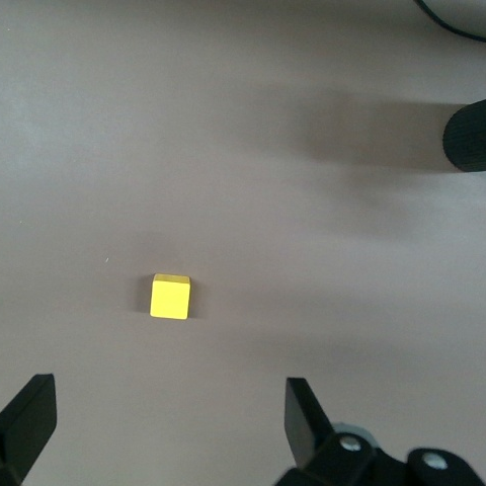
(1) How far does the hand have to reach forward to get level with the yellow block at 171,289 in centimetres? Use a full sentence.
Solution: Along the tool axis, the yellow block at 171,289 sits beyond the tool tip by 35.3 cm.
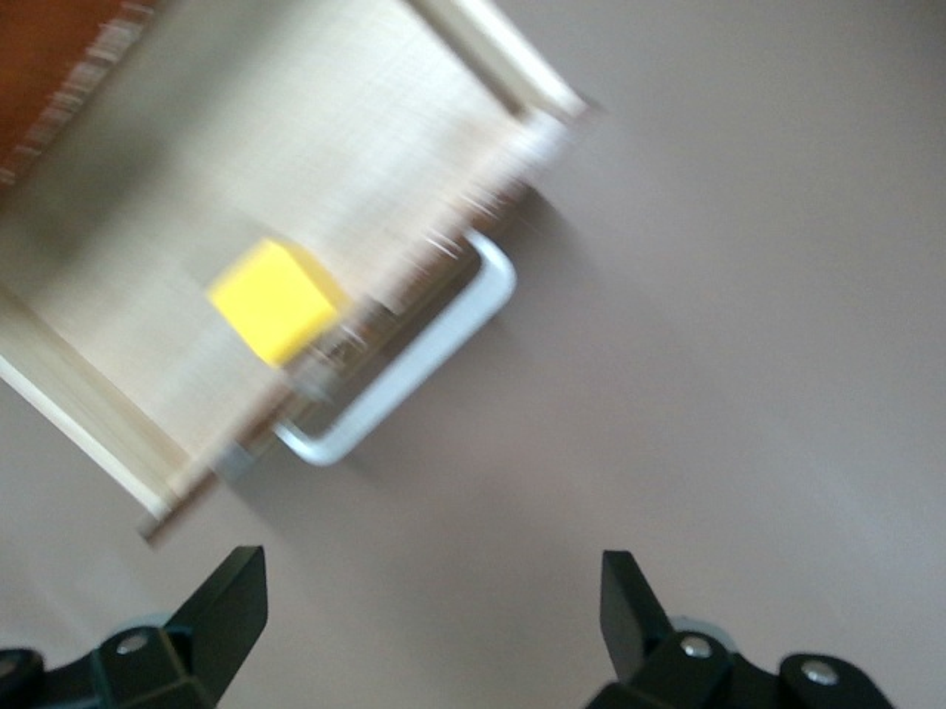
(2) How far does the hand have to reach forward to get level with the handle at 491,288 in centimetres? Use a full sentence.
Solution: Along the tool axis, the handle at 491,288 sits beyond the tool tip by 16.1 cm.
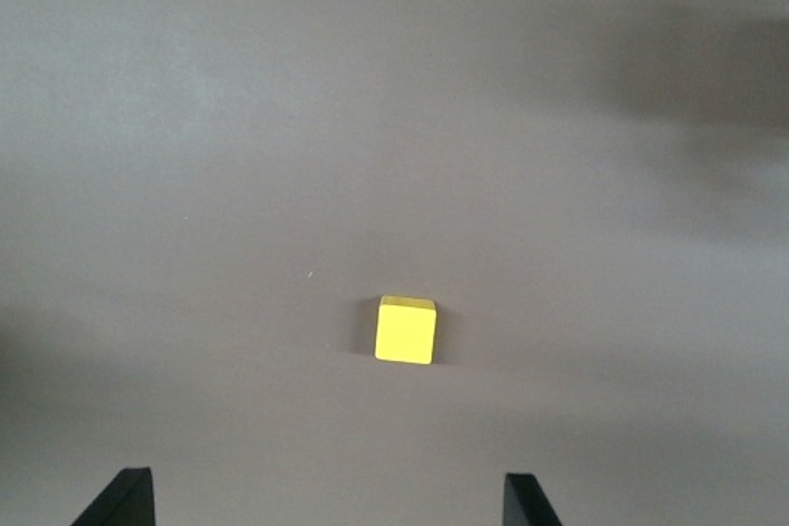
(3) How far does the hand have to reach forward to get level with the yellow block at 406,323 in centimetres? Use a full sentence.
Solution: Along the tool axis, the yellow block at 406,323 sits beyond the tool tip by 35.5 cm.
